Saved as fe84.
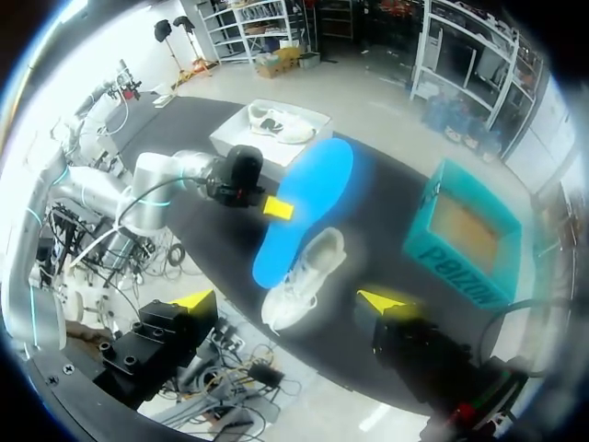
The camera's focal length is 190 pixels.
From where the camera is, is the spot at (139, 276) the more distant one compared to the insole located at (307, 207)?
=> Yes.
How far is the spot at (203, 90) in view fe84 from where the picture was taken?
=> About 281.0 cm.
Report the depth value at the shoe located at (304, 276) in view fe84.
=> About 38.3 cm.
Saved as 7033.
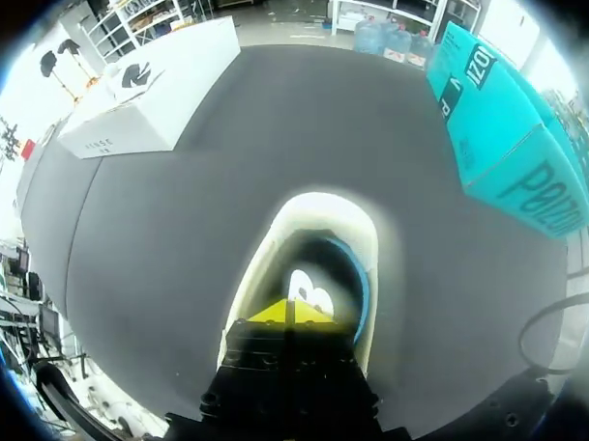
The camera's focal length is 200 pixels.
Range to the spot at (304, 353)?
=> About 6.9 cm.
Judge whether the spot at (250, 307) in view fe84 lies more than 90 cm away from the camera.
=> No.
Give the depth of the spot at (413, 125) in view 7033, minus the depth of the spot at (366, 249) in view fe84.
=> -27.3 cm.
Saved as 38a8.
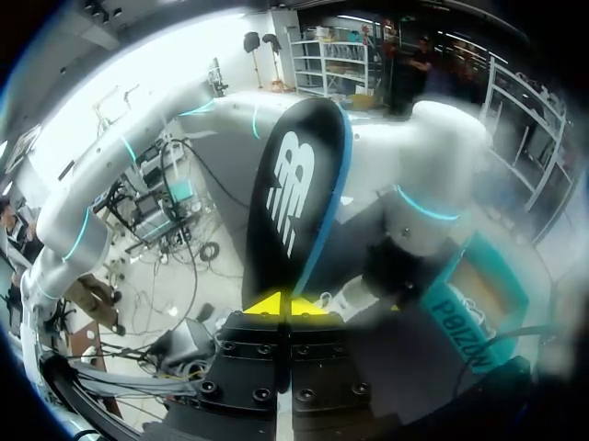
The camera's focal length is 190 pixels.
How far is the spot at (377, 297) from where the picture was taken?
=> About 51.7 cm.
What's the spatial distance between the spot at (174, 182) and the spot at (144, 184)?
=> About 79.1 cm.
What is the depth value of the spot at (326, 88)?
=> About 352.6 cm.
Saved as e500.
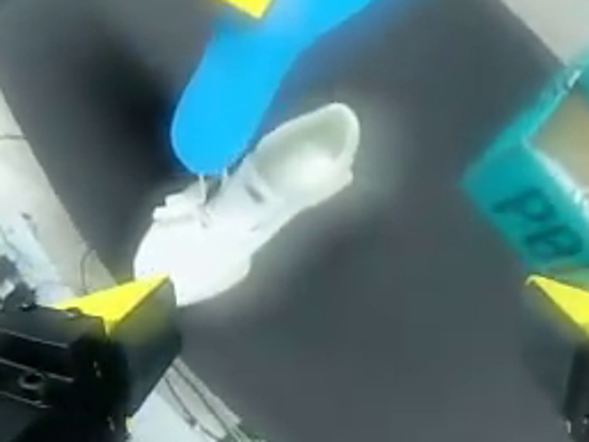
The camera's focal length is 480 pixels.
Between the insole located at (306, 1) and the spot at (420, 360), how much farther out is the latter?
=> About 29.7 cm.
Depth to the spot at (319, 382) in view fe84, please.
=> About 85.3 cm.
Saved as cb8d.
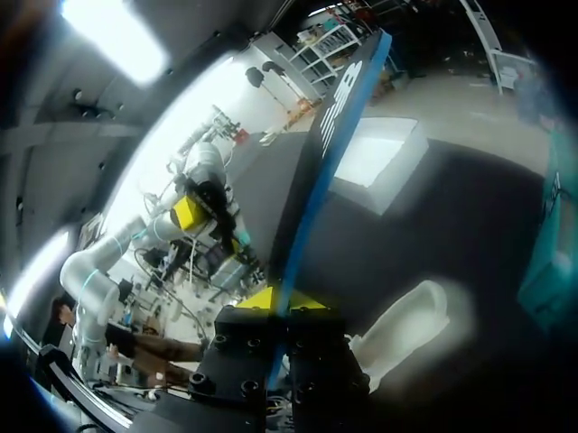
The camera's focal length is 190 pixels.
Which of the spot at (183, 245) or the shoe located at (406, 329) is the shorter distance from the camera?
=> The shoe located at (406, 329).
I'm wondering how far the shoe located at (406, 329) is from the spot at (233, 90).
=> About 483.8 cm.
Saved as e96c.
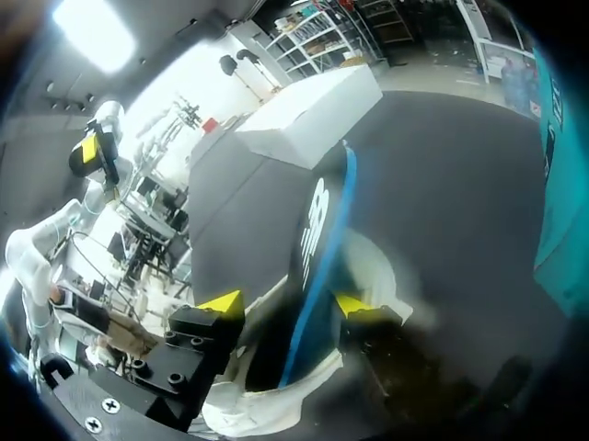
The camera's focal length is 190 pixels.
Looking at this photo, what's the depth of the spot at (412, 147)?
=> About 23.9 cm.
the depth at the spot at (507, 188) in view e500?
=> About 53.4 cm.
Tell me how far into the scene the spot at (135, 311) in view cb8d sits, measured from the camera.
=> About 299.4 cm.
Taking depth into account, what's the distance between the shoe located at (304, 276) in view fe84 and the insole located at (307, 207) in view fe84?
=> About 17.4 cm.
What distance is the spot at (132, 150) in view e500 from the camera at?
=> About 56.1 cm.
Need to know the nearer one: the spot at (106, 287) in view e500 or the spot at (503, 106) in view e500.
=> The spot at (503, 106) in view e500.
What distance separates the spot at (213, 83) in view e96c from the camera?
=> About 329.4 cm.
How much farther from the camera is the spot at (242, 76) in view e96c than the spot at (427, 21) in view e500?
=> 285.2 cm.
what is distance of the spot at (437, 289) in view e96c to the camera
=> About 13.6 cm.
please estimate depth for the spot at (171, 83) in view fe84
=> About 303.7 cm.
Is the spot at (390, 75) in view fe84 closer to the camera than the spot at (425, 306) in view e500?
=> No.
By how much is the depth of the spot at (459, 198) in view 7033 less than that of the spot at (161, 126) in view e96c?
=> 144.7 cm.
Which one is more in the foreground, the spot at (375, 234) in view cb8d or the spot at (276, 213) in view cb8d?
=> The spot at (375, 234) in view cb8d.
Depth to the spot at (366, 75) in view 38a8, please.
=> About 243.9 cm.
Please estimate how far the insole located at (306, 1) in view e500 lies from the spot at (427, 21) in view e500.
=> About 46.4 cm.
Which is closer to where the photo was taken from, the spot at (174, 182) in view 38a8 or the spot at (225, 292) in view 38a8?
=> The spot at (225, 292) in view 38a8.
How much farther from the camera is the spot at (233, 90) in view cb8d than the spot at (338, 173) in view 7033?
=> 340.6 cm.
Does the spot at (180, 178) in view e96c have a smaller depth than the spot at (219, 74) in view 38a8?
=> No.
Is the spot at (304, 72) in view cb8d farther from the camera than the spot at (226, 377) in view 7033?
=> Yes.
